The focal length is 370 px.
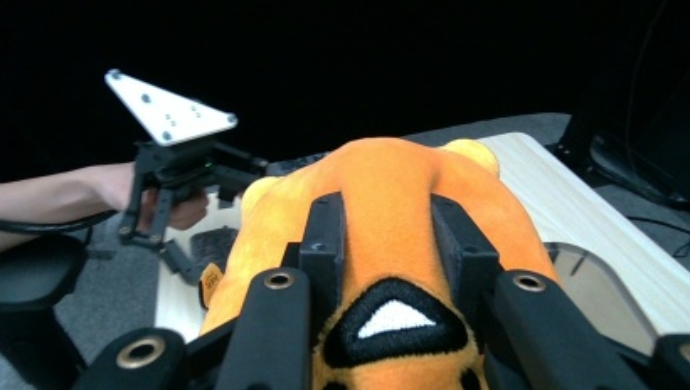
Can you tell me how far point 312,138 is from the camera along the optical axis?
104.9 cm

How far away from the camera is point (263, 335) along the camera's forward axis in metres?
0.056

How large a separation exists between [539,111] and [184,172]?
151.2 cm

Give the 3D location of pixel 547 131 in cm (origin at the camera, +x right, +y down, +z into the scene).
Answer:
(93.2, -29.0, 166.9)

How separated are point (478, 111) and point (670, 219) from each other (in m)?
0.892

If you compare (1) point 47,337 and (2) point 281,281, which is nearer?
(2) point 281,281

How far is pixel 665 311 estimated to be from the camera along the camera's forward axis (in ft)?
1.281

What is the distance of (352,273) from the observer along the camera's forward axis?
8.3 centimetres

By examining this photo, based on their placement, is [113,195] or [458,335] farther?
[113,195]

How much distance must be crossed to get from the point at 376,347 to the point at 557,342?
0.032m

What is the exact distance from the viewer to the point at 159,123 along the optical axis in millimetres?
276

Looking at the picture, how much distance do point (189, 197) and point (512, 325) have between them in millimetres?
335

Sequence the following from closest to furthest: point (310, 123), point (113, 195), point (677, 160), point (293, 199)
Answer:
point (293, 199)
point (113, 195)
point (310, 123)
point (677, 160)

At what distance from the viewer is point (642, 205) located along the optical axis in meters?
1.465

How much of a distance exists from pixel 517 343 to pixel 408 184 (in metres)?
0.053

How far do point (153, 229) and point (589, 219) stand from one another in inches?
20.56

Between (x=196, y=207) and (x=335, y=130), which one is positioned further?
(x=335, y=130)

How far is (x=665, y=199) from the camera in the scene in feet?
4.717

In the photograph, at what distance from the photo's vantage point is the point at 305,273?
7.4 cm

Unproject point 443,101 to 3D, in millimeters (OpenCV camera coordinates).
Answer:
(322, -306, 1193)

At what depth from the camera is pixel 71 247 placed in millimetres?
399

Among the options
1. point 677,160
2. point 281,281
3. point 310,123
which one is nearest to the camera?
point 281,281

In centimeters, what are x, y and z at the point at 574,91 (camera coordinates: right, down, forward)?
(93.1, -42.0, 146.8)
